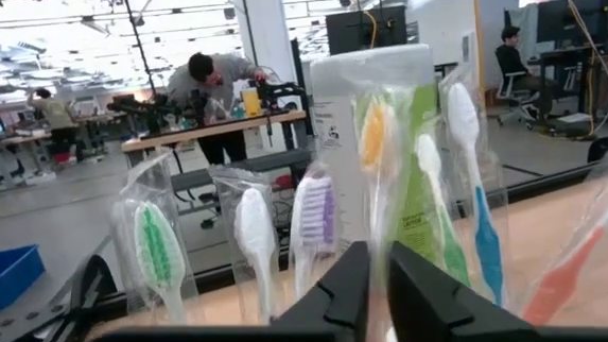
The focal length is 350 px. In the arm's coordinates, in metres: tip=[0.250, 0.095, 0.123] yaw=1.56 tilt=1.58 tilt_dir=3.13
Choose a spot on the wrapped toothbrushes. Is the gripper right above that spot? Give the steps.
Wrapped toothbrushes: pixel (255, 232)
Where the gripper would land: below the image
Offset right in the image: about -0.047 m
Offset up in the image: about 0.031 m
Image right, in the arm's axes = (cos(yaw), sin(yaw)) = (cos(1.56), sin(1.56)) = (0.011, 1.000)
Image up, in the arm's axes = (-sin(yaw), cos(yaw)) = (-1.000, 0.011)
Move = offset right * image right + offset up * image up = -0.047 * (0.011, 1.000) + 0.031 * (-1.000, 0.011) = (-0.032, -0.047) m
New position = tip + move = (0.250, 0.095) + (-0.032, -0.047) = (0.218, 0.048) m
Distance to move = sqrt((-0.032)^2 + (-0.047)^2) = 0.057 m
Lined up (within 0.02 m)? 0.057 >= 0.02, so no
